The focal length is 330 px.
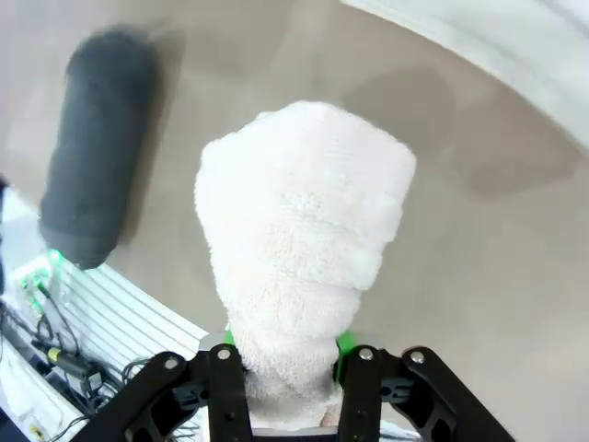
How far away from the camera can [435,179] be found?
233 millimetres

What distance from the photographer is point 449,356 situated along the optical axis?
0.875 feet

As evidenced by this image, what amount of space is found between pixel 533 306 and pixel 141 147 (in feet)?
1.257

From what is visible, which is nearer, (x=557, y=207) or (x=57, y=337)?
(x=557, y=207)

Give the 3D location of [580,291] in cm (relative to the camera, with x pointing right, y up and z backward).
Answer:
(26.4, -5.9, -22.4)

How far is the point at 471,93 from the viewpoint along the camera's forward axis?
0.210 metres

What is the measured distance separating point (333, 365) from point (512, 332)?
0.760 ft

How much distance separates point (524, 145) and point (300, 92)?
0.587 feet

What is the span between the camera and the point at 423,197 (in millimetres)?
238

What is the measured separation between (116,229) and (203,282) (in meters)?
0.095

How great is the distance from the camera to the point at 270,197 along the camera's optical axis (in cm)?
9.8

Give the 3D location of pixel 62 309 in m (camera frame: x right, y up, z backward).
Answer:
(-0.485, -0.171, -0.560)

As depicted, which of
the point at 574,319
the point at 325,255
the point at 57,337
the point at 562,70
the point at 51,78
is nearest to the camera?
the point at 325,255

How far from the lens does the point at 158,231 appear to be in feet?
0.969

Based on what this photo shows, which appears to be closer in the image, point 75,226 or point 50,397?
point 75,226

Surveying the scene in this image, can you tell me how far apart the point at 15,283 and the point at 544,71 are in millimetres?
802

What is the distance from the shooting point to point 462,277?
247 millimetres

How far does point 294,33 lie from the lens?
0.743ft

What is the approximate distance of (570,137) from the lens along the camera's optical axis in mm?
197

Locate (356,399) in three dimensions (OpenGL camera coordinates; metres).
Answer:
(0.017, -0.049, -0.085)

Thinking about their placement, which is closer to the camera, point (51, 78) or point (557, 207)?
point (557, 207)

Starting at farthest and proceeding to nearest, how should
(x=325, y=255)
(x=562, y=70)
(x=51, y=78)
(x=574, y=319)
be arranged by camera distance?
(x=51, y=78), (x=574, y=319), (x=562, y=70), (x=325, y=255)

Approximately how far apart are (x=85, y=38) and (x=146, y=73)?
0.449ft
